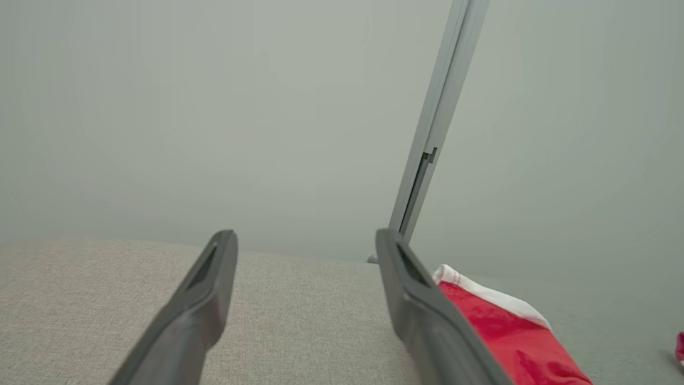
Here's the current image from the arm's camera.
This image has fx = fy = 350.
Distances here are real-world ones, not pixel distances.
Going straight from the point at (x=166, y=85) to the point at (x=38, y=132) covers 258 millimetres.
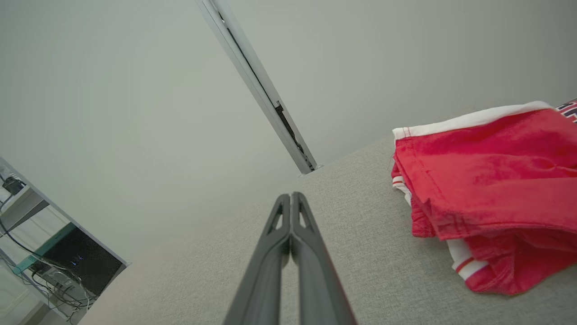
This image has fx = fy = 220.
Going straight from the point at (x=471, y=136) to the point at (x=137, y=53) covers 813 millimetres.
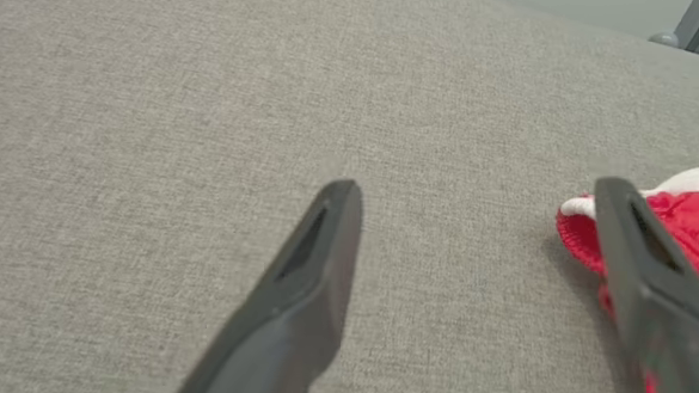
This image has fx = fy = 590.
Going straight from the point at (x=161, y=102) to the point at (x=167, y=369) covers 120 millimetres.
